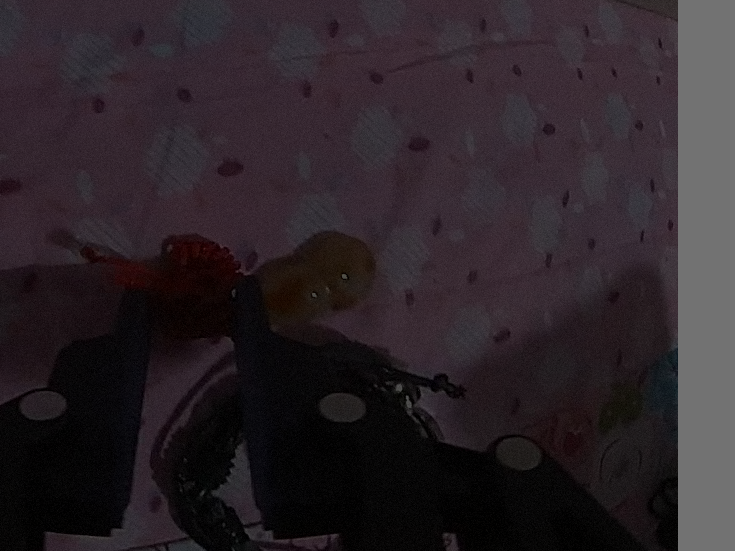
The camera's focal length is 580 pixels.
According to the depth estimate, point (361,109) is 0.15 metres from the camera.
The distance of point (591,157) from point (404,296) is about 0.09 metres.
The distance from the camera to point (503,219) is 0.17 metres.
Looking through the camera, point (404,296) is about 0.15 metres away.
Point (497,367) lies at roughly 0.17 metres from the camera.
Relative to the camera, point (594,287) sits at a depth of 0.18 metres.
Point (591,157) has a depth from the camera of 0.18 metres.
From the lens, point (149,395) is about 0.13 metres away.
